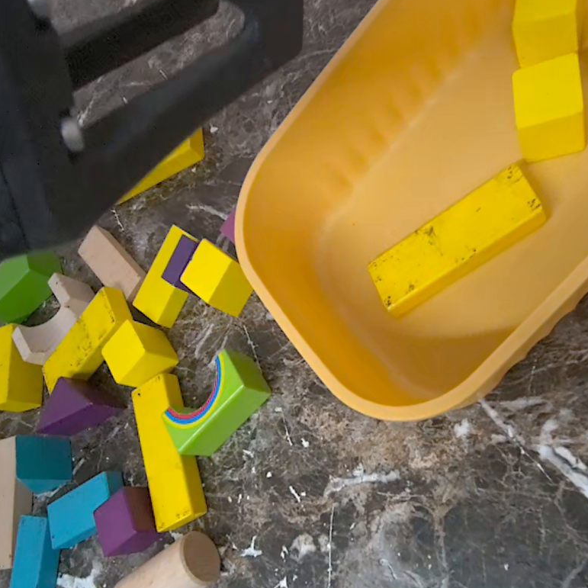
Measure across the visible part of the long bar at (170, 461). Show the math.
Real size ≈ 9.1 cm
Endpoints: (153, 379), (183, 525)
Size in pixels = √((183 - 153)² + (525 - 379)²) = 149 px
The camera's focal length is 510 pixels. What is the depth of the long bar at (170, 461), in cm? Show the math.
Distance from the camera = focal length × real size / size in pixels = 510 × 9.1 / 149 = 31.1 cm
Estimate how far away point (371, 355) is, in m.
0.283
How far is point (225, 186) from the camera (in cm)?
36.7
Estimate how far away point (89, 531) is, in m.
0.346
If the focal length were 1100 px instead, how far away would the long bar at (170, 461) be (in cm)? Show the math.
Distance from the camera = focal length × real size / size in pixels = 1100 × 9.1 / 149 = 67.2 cm
